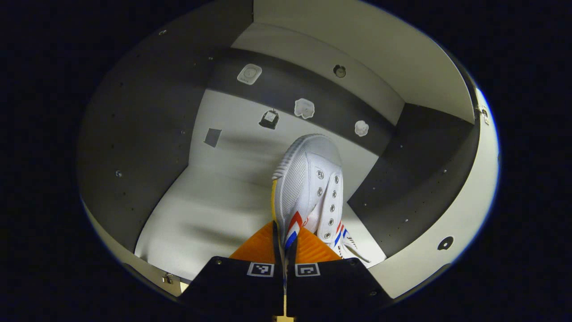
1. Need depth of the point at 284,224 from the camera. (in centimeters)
Roughly 11.8 cm.
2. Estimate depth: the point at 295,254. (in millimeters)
Around 82 mm.
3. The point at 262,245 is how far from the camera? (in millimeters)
Approximately 89 mm.
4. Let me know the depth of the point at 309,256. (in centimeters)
7.9 cm, roughly.
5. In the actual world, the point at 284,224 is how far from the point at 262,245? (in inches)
About 1.3 in.
